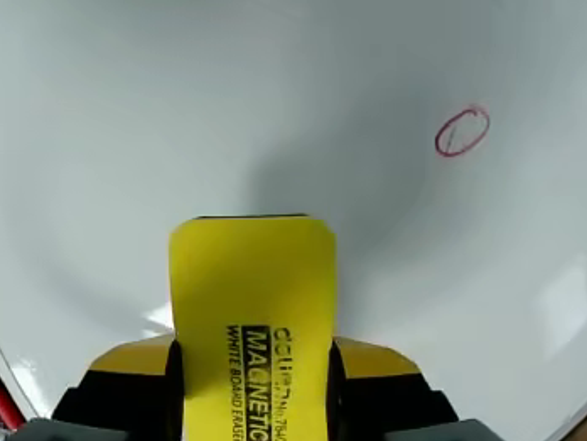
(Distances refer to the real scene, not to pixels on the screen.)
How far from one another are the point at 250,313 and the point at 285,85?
0.13m

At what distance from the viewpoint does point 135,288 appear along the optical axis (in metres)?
0.18

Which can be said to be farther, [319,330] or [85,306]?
[85,306]

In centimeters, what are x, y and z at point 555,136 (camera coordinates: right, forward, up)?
(17.5, 18.3, 4.9)

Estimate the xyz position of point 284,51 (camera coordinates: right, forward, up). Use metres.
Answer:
(-0.004, 0.178, 0.091)

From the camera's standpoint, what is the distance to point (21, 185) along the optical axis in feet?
0.58

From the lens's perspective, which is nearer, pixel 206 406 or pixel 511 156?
pixel 206 406

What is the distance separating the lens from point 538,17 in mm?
180

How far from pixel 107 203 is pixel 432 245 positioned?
7.12 inches

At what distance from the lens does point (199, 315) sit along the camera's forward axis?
0.306 ft

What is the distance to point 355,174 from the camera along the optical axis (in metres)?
0.18

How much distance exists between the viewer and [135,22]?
0.18 metres

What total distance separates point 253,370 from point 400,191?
12.5cm

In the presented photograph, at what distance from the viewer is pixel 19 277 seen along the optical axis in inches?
7.05

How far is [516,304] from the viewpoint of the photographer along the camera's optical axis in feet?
0.61

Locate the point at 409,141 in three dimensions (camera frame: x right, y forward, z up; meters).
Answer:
(0.063, 0.181, 0.041)

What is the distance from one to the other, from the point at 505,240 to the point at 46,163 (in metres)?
0.28

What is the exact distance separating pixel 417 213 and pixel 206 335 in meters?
0.13

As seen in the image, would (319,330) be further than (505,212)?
No

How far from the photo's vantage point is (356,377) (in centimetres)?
8.1
